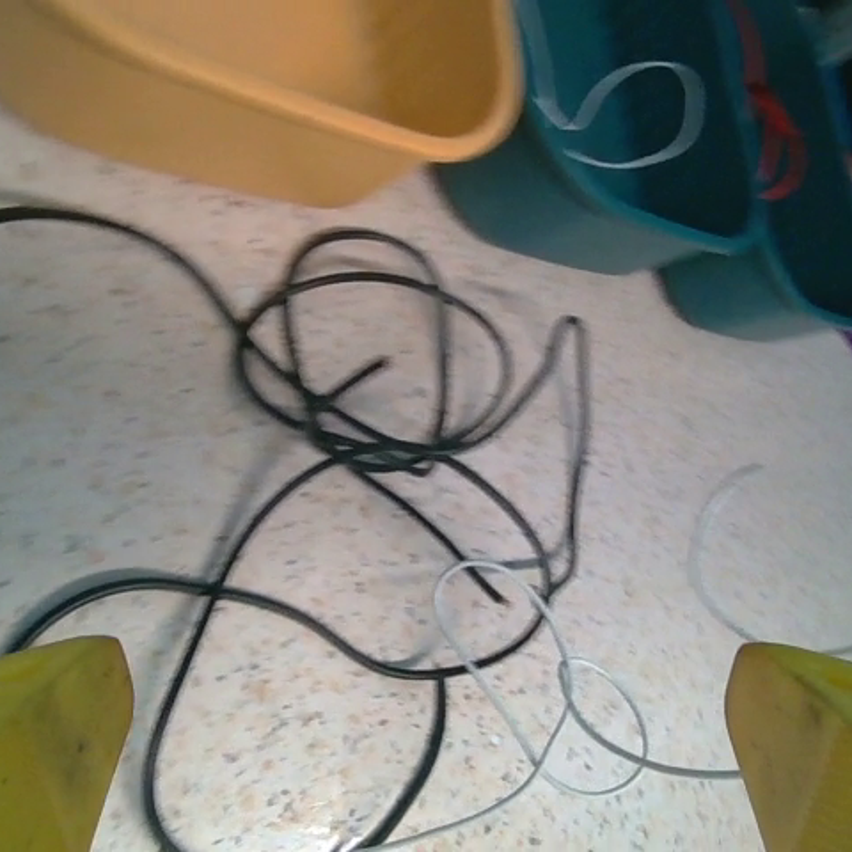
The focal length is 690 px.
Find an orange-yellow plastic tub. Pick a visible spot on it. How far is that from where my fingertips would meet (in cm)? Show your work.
Where the fingertips would meet: pixel (426, 678), depth: about 9.3 cm
Orange-yellow plastic tub: pixel (304, 102), depth: about 16.5 cm
Ahead = object depth - fingertip depth = 16.5 - 9.3 = 7.2 cm
Right of the fingertips: about -2.8 cm
Down from the fingertips: about -11.2 cm
Distance = sqrt(ahead^2 + right^2 + down^2) = sqrt(7.2^2 + (-2.8)^2 + (-11.2)^2) = 13.6 cm
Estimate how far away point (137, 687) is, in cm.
17.5
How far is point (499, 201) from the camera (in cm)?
26.5
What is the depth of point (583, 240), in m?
0.277
